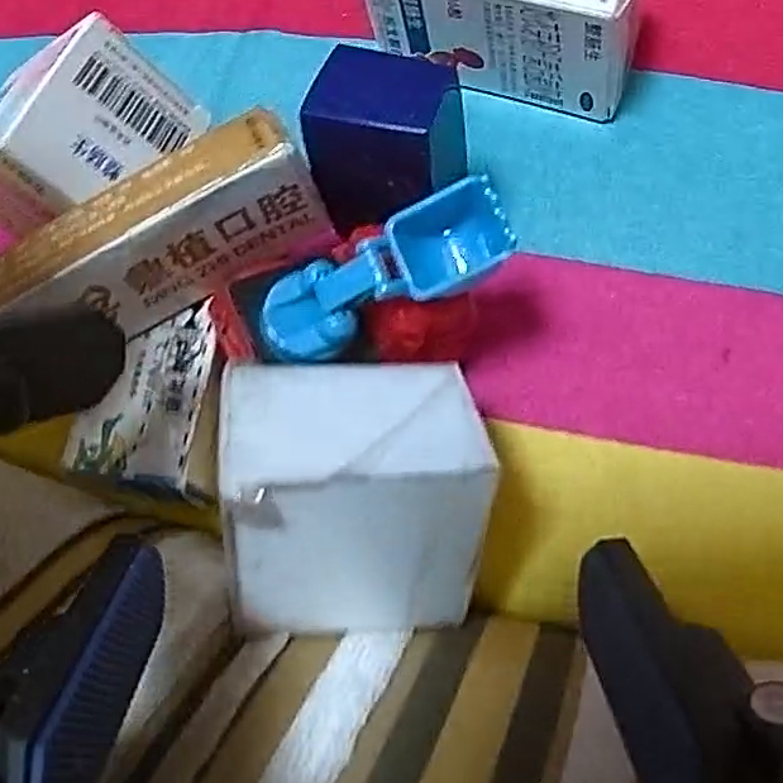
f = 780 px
### Does the long gold box at (161, 248) need moving right or left to be centred horizontally in the frame?
right

### The long gold box at (161, 248): which way does the plain white box at (354, 500) have to move to get there, right or left?
left

### Does the plain white box at (354, 500) measure under 1.8 centimetres across? Write 1 for yes and 0 for no.
0

### To bring the long gold box at (161, 248) to the dark blue block at (377, 134), is the motion to the right or to the left in the image?
right

### To bring the plain white box at (354, 500) over to the long gold box at (161, 248), does the robot need to move it down or up in the image?
up

